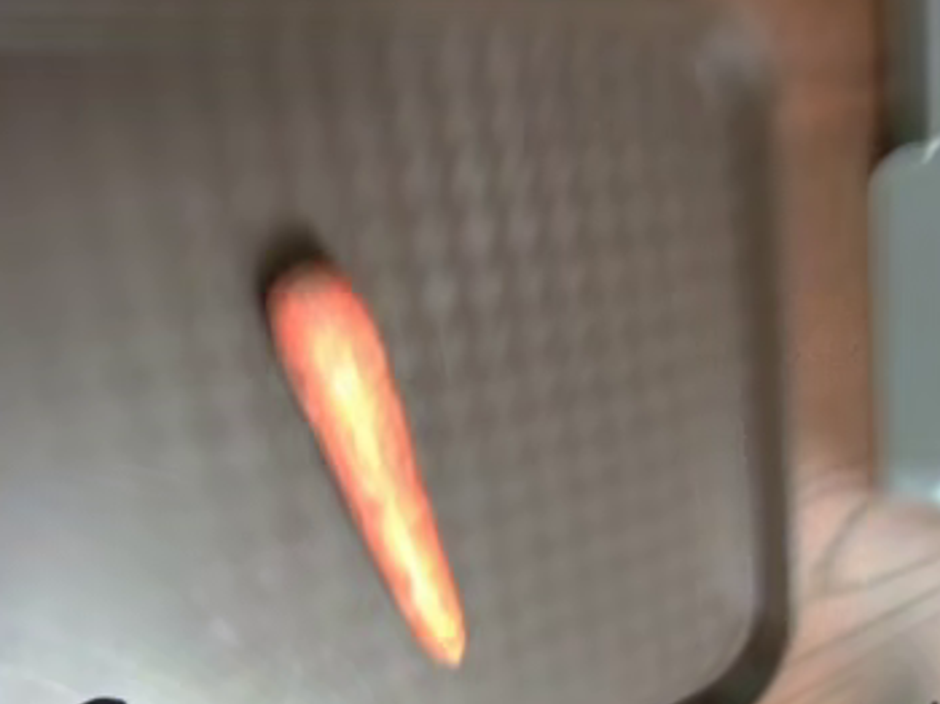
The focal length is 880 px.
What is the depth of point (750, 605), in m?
0.398
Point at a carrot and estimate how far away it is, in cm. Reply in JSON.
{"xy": [318, 315], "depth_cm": 23.6}
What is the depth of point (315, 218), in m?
0.259
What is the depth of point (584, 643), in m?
0.344
